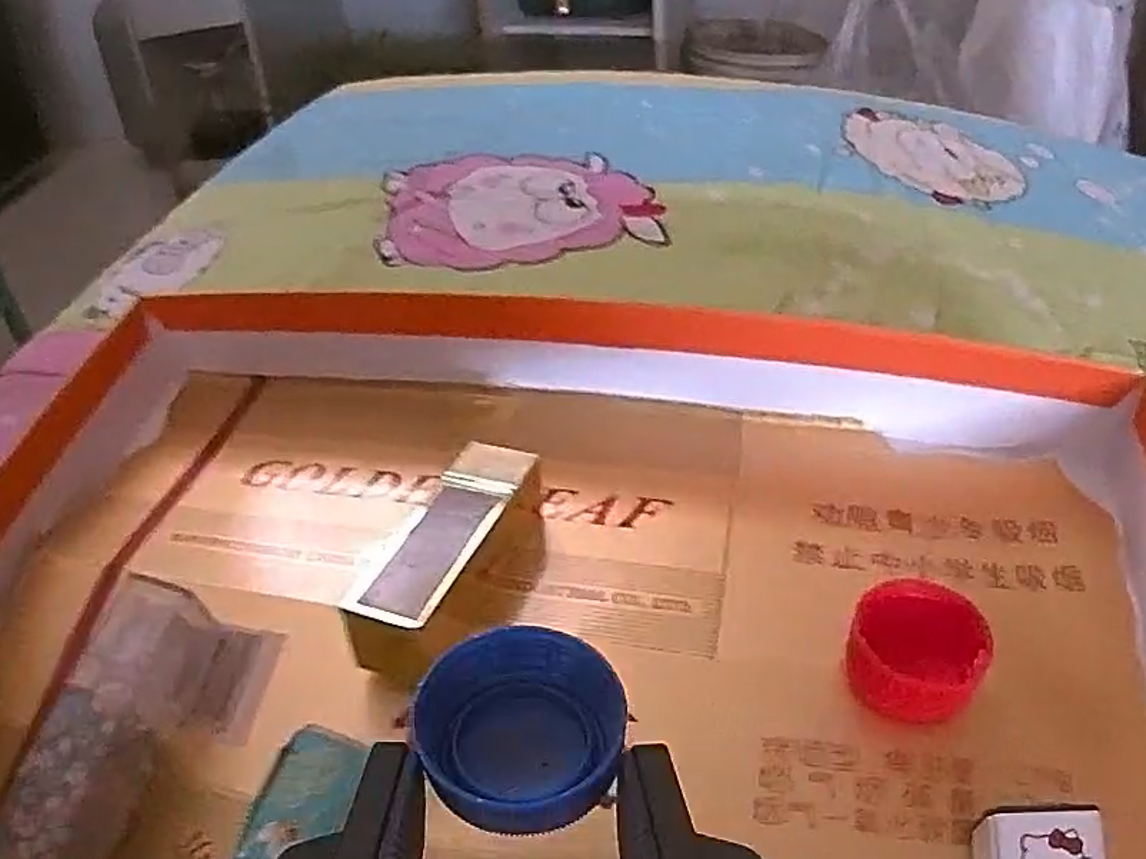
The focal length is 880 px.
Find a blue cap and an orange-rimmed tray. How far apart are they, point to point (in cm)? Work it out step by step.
Blue cap: pixel (519, 732), depth ≈ 12.8 cm
Orange-rimmed tray: pixel (645, 329), depth ≈ 22.4 cm
Difference in the image plane ≈ 8.9 cm
Depth difference = 22.4 − 12.8 = 9.6 cm
Distance = √(difference in the image plane² + depth difference²) = √(8.9² + 9.6²) = 13.1 cm
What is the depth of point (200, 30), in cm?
159.4
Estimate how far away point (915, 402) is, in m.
0.21
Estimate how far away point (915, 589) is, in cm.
17.1
